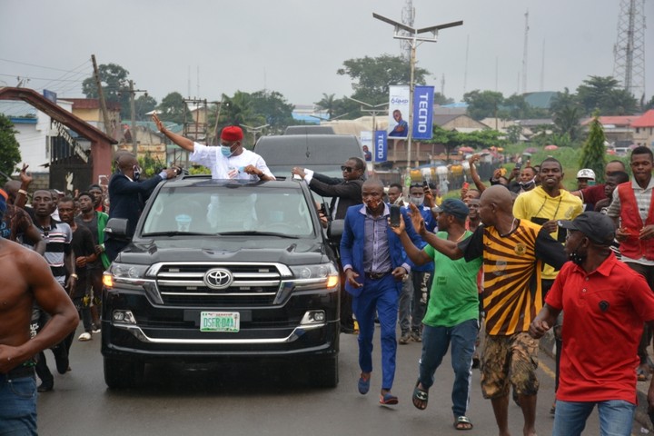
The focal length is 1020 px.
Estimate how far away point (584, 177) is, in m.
14.500
